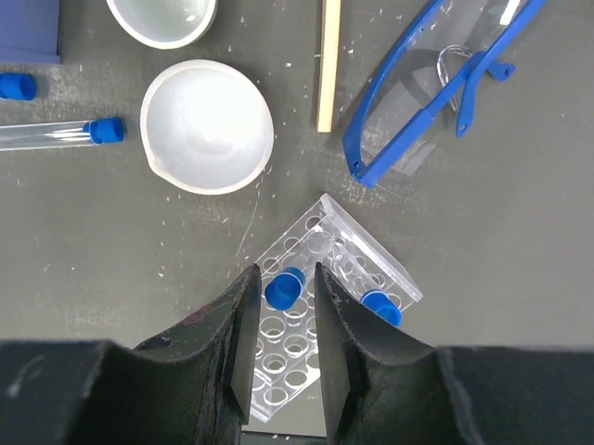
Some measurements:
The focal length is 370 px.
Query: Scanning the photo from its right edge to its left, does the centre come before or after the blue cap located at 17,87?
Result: before
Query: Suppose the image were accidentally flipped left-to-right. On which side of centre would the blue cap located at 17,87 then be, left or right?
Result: right
